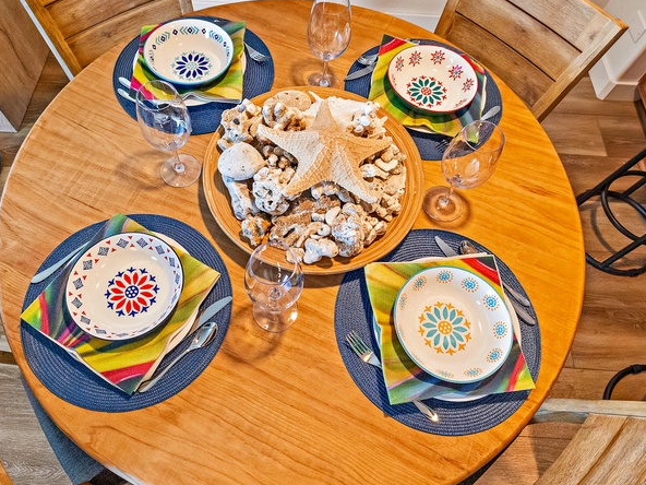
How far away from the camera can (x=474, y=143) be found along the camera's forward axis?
119 centimetres

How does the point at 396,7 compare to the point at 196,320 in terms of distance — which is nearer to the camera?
the point at 196,320

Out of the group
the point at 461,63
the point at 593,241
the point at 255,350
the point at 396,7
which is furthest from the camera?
the point at 396,7

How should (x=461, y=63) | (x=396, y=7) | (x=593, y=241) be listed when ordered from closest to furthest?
(x=461, y=63) → (x=593, y=241) → (x=396, y=7)

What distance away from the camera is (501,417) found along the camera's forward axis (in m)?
0.99

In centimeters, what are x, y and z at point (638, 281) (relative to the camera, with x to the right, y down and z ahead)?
(118, 14, 208)

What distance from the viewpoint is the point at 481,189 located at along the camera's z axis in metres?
1.24

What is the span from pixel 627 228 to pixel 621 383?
0.64m

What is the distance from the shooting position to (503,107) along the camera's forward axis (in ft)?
4.51

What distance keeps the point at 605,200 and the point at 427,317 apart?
1.34 metres

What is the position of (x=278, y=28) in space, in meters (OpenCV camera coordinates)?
(-0.12, -0.58, 1.45)

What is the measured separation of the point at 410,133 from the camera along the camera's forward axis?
1.31 meters

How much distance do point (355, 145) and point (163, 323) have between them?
519 millimetres

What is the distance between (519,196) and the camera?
4.08 feet

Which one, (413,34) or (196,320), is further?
(413,34)

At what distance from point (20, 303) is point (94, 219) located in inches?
8.9

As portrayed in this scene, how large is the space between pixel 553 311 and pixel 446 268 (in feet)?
0.76

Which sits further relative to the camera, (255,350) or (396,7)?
(396,7)

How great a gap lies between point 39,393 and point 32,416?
3.00ft

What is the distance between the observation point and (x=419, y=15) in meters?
2.56

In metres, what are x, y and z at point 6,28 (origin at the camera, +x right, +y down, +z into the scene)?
(-1.29, -0.87, 2.11)

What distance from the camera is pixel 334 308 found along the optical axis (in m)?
1.08

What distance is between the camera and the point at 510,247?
1.17 m
